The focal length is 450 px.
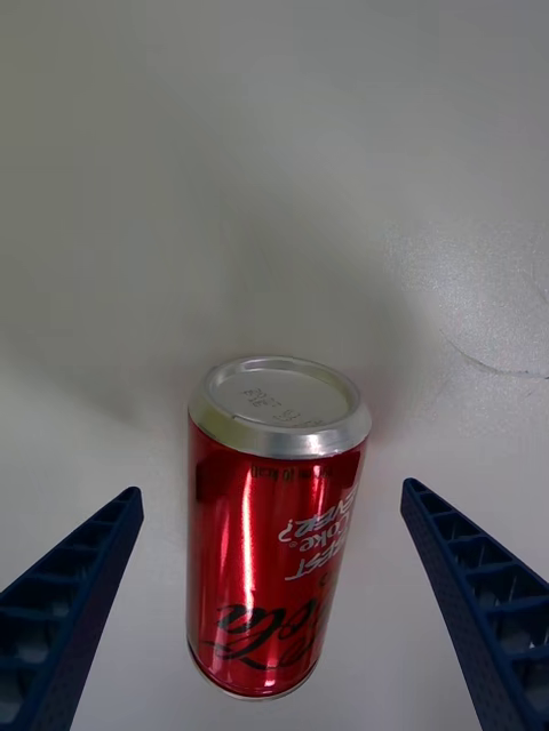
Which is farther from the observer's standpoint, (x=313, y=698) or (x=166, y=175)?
(x=313, y=698)

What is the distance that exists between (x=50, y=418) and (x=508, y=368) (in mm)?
162

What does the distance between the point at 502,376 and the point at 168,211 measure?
0.12m

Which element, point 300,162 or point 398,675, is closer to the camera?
point 300,162

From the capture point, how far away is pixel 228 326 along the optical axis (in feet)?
0.48

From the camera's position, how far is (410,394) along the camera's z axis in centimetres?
14.9

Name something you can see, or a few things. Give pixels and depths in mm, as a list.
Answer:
- can [275,537]: 114 mm

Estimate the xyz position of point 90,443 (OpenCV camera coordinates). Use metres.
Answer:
(-0.069, 0.029, 0.173)

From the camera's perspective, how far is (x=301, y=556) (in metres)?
0.12

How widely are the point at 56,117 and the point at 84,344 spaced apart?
7.0cm

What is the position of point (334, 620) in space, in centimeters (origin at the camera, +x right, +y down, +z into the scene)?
(2.9, 11.1, 19.7)

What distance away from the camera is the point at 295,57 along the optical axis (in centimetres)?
11.5

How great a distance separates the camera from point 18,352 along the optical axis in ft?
0.53

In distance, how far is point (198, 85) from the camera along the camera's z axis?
0.393ft

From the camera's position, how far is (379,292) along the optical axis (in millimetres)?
137

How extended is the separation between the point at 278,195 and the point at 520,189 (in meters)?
0.07

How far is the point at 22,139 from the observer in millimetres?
131

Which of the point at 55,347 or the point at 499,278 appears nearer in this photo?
the point at 499,278
